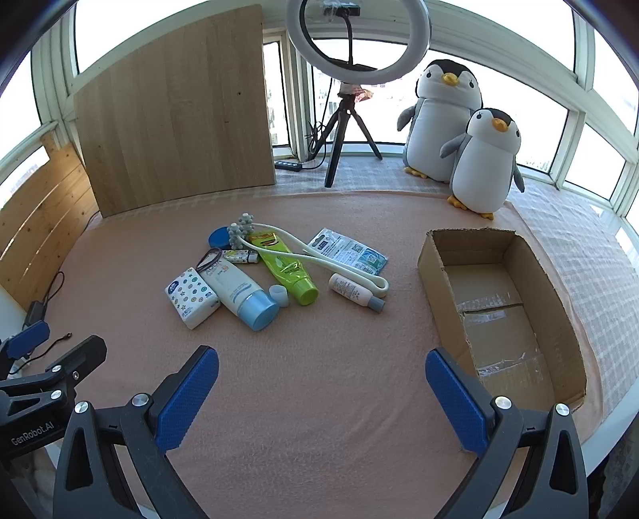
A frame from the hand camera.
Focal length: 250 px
The estimated distance from the small pale blue cap seen at <258, 309> to the green cap seen at <304, 290> is 6 cm.
The small pale blue cap seen at <258, 309> is approximately 4 cm in width.
The distance between the lens and the box seen at <194, 300> is 28 cm.
